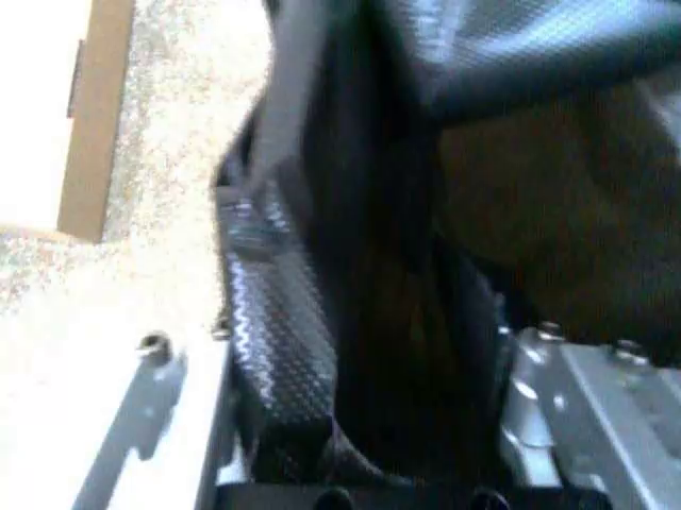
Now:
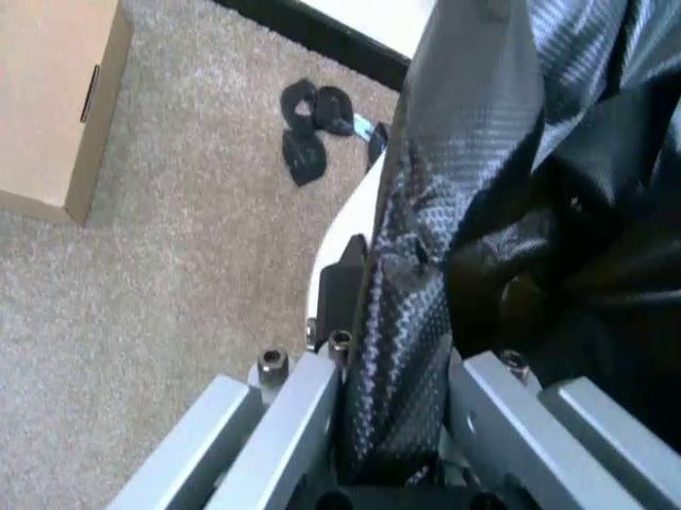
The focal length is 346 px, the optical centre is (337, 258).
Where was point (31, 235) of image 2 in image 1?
[47, 260]
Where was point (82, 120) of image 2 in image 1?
[69, 117]
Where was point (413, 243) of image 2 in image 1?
moved
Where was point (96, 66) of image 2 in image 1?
[80, 42]
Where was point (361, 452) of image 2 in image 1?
moved
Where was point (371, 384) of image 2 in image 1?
moved
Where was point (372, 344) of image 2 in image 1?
moved
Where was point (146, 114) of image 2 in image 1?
[159, 91]
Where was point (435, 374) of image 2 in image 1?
on the gripper
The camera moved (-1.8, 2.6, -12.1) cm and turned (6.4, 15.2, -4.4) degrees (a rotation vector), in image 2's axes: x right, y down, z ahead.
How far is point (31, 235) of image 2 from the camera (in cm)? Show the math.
In image 1: (47, 260)
Lens distortion: small
With the camera's turn undone = (47, 260) rotated by (-6.4, -15.2, 4.4) degrees = (-163, 272)
Parallax in x = -163 - 31 = -194 px
Pixels from centre = -163 - 337 = -500 px
Depth = (focal length * move right - pixels from centre * move ahead) / parallax = (346 * (-1.8) - (-500) * (-12.1)) / (-194) = (-622.8 - 6050) / (-194) = -6672.8 / (-194) = 34.4 cm
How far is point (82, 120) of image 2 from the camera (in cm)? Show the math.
In image 1: (69, 117)
Lens distortion: small, but non-square pixels can throw off triangulation
Depth ≈ 33.2 cm
